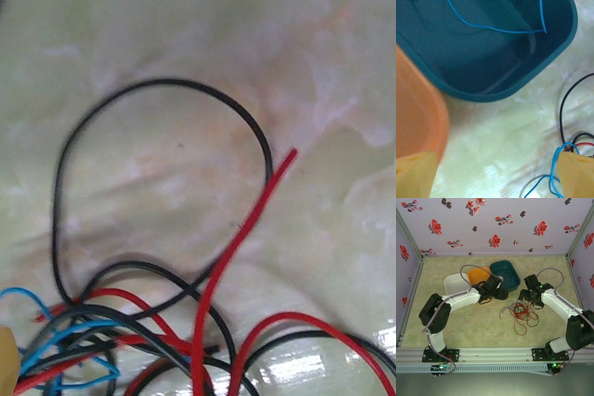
What's the distance to the table @ (375, 60) from the camera position?
A. 9.8cm B. 27.2cm C. 16.4cm
C
The point at (168, 190) closer than 30cm to the lens?
A. Yes B. No
A
Kindly provide the distance between the table @ (375, 60) and the point at (347, 265).
A. 8.8cm B. 0.8cm C. 4.0cm D. 1.8cm
A
